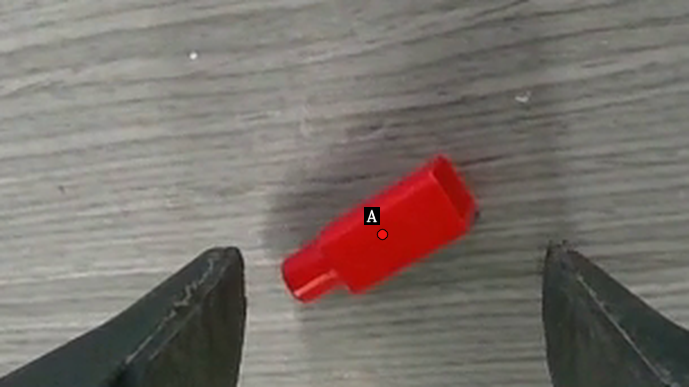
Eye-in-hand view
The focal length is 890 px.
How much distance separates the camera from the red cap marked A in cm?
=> approx. 14.3 centimeters
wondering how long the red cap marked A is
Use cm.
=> approx. 3.5 centimeters
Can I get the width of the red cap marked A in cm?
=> approx. 1.2 centimeters
